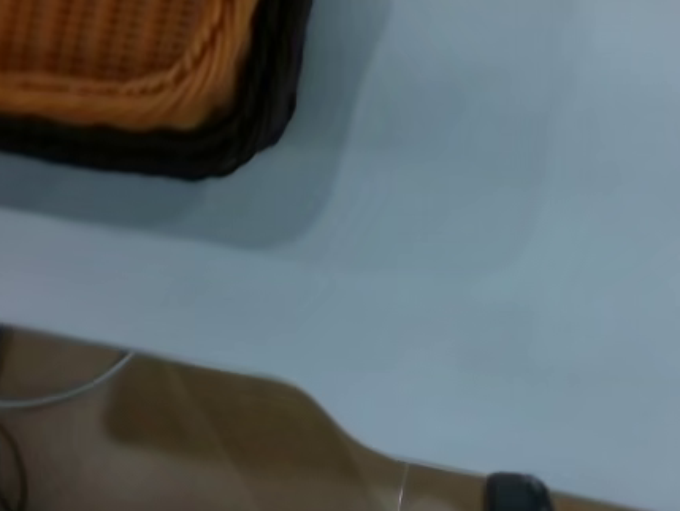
Give me the range from the camera to the surface at <127, 256>. In centimeters, please. 48 cm
How much distance separates the camera from the surface at <303, 316> (centimeters)? 46 cm
Looking at this photo, what's the depth of the surface at <301, 268> (centimeters)? 46 cm
What distance separates the surface at <509, 453> from the surface at <282, 167> (centimeters)? 18 cm
Quick check: how far is the surface at <303, 316> from the surface at <668, 94> (centimeters)? 20 cm
How far would I have to move to get from the surface at <301, 268> to the surface at <454, 219> in a straight line (centimeters)? 8 cm
Give me the depth of the surface at <454, 219>. In centimeters, please. 46 cm
